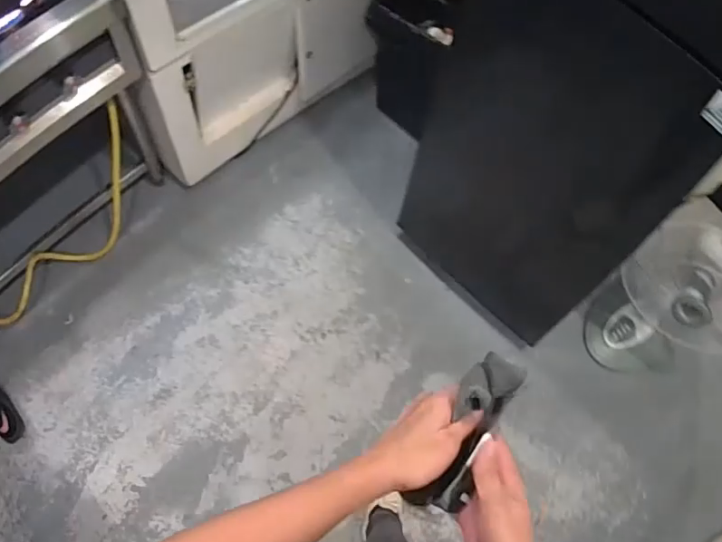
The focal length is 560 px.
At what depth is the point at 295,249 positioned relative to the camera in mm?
1628

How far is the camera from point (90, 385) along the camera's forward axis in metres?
1.391

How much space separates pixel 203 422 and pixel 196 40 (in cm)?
98.0

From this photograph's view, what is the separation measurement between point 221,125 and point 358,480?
1380 mm

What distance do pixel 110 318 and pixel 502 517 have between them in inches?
54.89

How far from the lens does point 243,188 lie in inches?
66.96

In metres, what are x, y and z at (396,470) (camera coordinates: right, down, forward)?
(0.031, 0.151, 0.408)

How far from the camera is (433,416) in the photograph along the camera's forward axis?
431mm

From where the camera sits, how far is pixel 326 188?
1.737 meters

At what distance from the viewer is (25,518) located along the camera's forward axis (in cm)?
121.2

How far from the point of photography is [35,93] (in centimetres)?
98.0

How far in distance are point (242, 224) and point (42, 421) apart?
2.746ft

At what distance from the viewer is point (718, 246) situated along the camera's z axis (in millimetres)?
1228

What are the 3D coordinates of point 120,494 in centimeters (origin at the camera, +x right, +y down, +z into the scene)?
(-62.3, 58.8, 128.3)

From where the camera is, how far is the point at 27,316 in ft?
4.878

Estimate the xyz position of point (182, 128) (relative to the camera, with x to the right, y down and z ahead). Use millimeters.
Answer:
(-479, -408, 1462)
